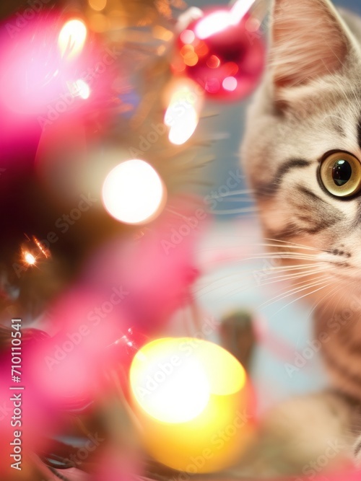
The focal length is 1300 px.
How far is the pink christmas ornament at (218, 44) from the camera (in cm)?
46.0
